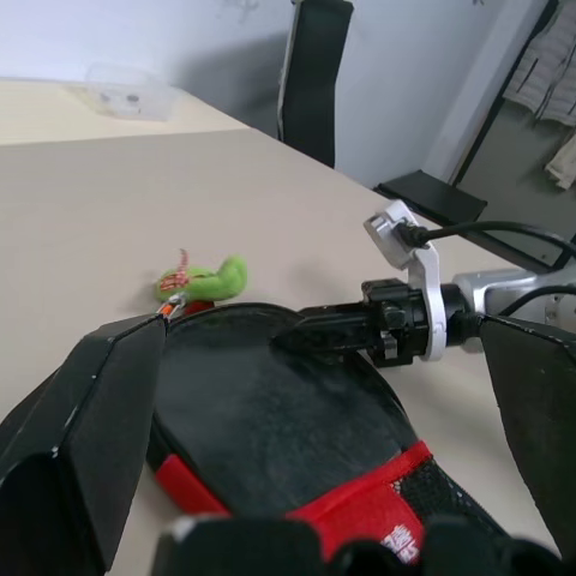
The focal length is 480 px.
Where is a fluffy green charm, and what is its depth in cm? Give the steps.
Pixel: (204, 285)
Endpoints: (161, 276), (246, 279)
Size in the image = √((246 - 161)² + (279 - 276)²) = 85 px
Actual size ≈ 6.3 cm
Depth = focal length × actual size / size in the image = 480 × 6.3 / 85 = 35.6 cm
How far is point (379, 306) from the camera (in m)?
0.32
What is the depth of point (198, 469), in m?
0.23
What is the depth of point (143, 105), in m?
0.72
